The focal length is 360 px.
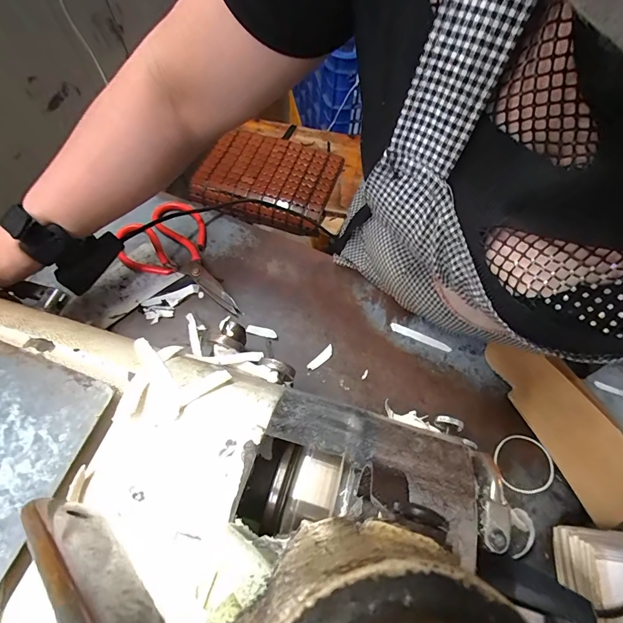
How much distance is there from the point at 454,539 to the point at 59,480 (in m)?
0.214

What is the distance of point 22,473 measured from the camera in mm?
194

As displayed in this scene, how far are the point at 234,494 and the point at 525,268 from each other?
0.665 feet

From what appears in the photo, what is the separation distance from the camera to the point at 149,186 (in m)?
0.327

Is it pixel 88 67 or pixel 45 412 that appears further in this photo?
pixel 88 67

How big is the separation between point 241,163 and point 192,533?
69.8cm

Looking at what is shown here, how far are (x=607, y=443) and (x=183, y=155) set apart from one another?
18.20 inches

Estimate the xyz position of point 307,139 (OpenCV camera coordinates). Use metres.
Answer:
(-0.009, -0.380, 0.791)

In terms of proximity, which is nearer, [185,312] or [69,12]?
[185,312]

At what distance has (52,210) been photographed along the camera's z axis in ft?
0.982

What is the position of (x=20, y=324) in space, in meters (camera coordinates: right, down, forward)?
(-0.202, 0.009, 0.248)

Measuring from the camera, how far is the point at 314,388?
374 mm

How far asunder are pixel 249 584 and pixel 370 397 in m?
0.242

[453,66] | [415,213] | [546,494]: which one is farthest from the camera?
[546,494]

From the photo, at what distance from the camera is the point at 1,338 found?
0.237m

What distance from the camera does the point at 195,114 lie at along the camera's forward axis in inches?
11.41

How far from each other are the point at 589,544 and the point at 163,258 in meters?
0.471

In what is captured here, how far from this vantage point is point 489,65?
0.541 feet

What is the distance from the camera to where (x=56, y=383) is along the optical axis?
217 mm

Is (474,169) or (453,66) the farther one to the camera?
(474,169)

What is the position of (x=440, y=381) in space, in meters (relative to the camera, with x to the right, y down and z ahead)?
(0.137, 0.074, 0.380)

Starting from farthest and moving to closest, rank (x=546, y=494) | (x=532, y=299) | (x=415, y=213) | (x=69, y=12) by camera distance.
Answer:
(x=69, y=12) → (x=546, y=494) → (x=415, y=213) → (x=532, y=299)

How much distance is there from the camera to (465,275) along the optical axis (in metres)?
0.222
